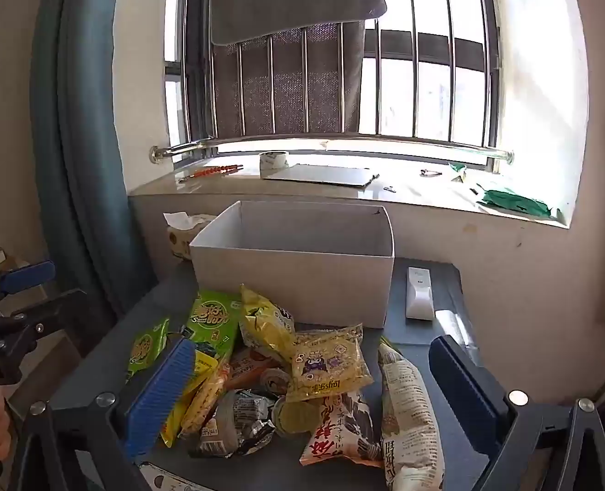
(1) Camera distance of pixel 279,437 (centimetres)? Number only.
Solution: 24.4
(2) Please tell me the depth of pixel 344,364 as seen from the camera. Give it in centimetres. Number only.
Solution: 25.7
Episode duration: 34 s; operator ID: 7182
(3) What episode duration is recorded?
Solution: The recorded episode duration is 34 seconds.
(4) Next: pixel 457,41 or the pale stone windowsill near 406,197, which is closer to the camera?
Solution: pale stone windowsill near 406,197
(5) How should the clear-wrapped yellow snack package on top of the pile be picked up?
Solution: It should be gripped gently, so that the contents are not crushed and the wrapper is not torn.
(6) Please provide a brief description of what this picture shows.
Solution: Dark robotic grippers with blue pads are positioned around a pile of packaged snacks and an open white box on a dark surface, in front of a barred window with a curtain beside it.
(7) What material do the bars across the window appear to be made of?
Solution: The bars appear to be made of shiny metal.
